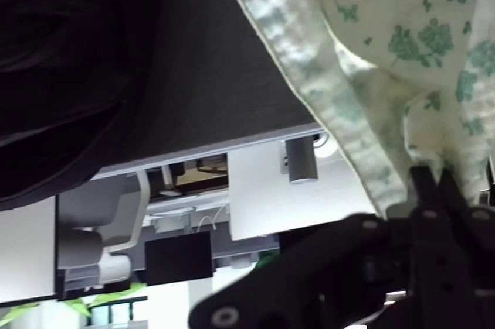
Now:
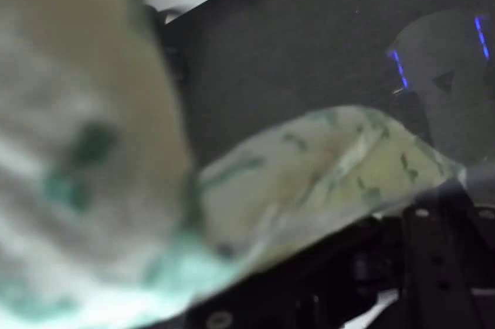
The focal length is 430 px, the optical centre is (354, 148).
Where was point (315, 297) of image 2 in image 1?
on the gripper
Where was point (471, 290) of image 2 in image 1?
on the gripper
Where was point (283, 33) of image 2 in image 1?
out of view
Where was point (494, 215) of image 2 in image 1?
on the gripper
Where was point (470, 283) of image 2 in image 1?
on the gripper
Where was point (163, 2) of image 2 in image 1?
out of view
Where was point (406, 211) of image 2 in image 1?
on the gripper
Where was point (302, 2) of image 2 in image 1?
out of view
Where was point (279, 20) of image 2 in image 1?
out of view
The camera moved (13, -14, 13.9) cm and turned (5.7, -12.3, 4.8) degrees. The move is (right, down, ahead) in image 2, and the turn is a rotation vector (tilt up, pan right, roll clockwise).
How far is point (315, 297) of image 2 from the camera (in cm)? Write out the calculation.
Same point in image 1: it moves with the camera, so can't triangulate
Depth by eye ≈ 9.9 cm
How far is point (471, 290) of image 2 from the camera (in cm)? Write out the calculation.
Same point in image 1: it moves with the camera, so can't triangulate
Depth by eye ≈ 9.4 cm
